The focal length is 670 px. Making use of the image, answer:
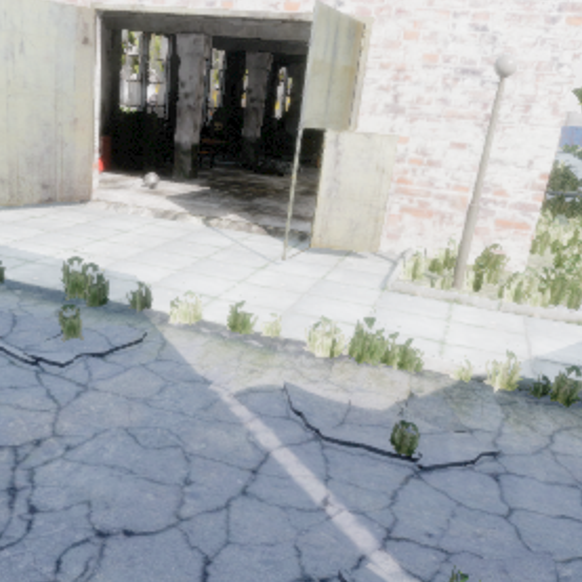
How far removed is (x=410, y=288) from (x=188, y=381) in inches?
201

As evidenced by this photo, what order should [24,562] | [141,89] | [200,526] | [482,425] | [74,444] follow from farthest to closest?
[141,89] > [482,425] > [74,444] > [200,526] > [24,562]

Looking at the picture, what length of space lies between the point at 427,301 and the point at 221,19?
1190 cm

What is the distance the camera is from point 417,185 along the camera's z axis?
1311 centimetres

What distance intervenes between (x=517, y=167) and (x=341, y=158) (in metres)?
3.15

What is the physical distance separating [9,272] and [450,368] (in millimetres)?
6037

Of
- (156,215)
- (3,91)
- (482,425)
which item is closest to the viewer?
(482,425)

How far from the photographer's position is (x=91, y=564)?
3692 millimetres

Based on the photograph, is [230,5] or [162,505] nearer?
[162,505]

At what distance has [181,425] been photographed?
5.50m

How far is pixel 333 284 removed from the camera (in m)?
10.6

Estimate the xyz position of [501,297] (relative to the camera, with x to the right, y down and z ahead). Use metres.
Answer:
(3.19, 0.15, 10.94)

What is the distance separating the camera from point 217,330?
25.9 feet

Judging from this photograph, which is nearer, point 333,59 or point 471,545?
point 471,545

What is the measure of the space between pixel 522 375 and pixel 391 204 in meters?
6.50

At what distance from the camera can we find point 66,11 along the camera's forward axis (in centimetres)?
1333

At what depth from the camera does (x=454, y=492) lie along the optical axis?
16.7ft

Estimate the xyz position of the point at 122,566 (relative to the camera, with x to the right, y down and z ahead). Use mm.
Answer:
(-987, 1615, 3720)

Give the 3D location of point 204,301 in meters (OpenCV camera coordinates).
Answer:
(-1.18, 0.16, 8.95)

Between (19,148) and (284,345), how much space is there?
8346 millimetres

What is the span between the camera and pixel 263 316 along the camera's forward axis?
28.4 ft

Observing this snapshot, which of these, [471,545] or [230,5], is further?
[230,5]

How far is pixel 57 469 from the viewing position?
4.58 metres
